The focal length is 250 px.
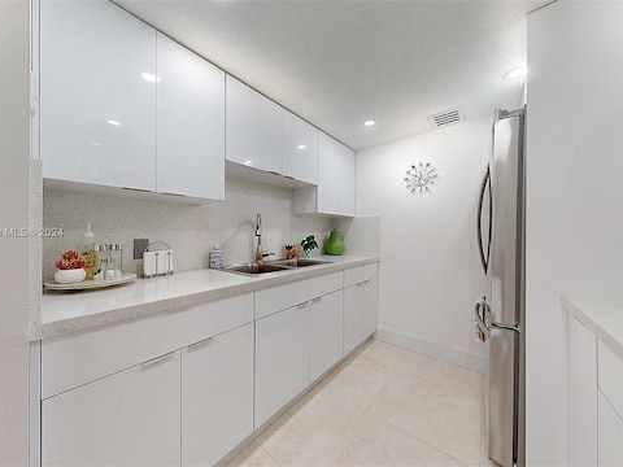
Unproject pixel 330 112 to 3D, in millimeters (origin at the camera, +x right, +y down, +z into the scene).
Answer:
(151, -977, 2031)

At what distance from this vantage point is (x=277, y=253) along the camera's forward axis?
2353mm

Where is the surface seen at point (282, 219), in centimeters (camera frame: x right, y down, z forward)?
(-28, -13, 240)

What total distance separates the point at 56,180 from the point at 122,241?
1.63 ft

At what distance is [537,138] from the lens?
1.13 m

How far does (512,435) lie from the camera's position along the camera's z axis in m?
1.22

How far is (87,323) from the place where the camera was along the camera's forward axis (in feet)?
2.59

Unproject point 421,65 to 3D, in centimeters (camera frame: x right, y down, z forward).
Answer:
(65, -100, 150)

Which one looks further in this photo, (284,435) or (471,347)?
(471,347)

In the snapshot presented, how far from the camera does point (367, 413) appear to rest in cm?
162

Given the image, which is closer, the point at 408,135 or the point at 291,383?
the point at 291,383

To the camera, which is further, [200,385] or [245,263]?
[245,263]

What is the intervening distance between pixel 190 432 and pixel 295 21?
191 cm

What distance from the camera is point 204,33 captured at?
1.27m

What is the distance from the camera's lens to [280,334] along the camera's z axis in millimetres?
1501

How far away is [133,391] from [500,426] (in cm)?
165

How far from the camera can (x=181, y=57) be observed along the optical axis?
1.33m

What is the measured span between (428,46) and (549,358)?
5.36ft

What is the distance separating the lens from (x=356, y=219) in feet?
9.33

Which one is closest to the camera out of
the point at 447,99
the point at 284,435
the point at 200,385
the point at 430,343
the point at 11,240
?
the point at 11,240

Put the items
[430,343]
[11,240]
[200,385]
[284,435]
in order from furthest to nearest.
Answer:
[430,343] → [284,435] → [200,385] → [11,240]

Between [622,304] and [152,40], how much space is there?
2.27 m

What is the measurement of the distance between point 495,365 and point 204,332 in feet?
4.65
